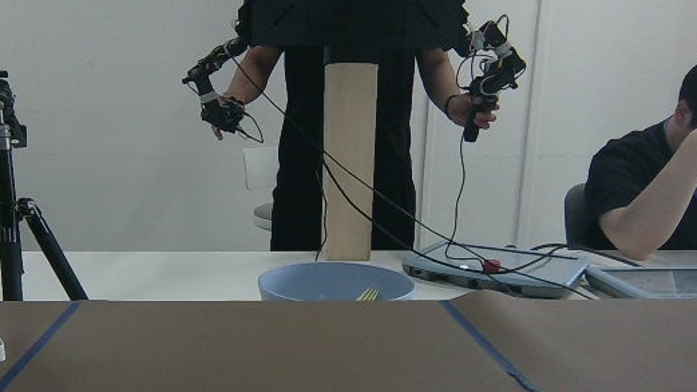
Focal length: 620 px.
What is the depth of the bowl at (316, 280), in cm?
78.9
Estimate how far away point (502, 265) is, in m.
1.133
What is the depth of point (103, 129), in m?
2.403
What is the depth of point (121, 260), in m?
1.271
